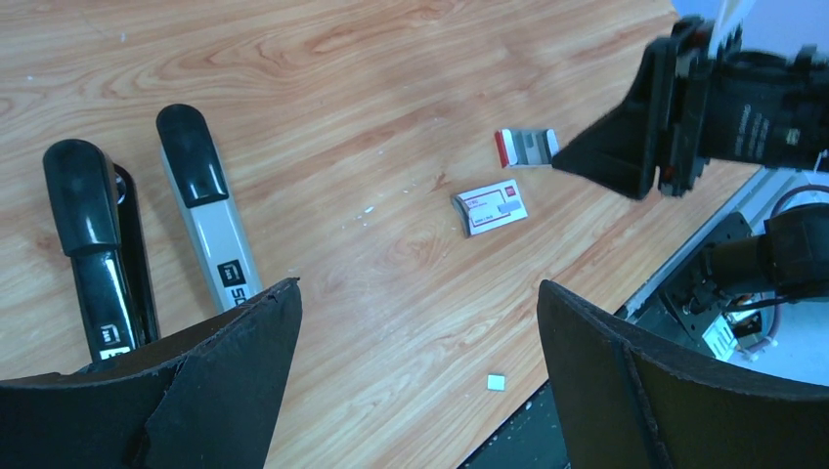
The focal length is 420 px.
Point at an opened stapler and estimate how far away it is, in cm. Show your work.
Pixel: (210, 220)
Opposite edges: (181, 213), (232, 196)
Size in the image = sqrt((232 - 181)^2 + (213 - 196)^2) = 54 px
Physical size ≈ 3.1 cm
Depth = focal length * physical size / size in the image = 420 * 3.1 / 54 = 24.1 cm
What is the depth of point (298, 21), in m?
0.37
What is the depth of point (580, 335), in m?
0.11
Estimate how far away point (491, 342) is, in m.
0.37
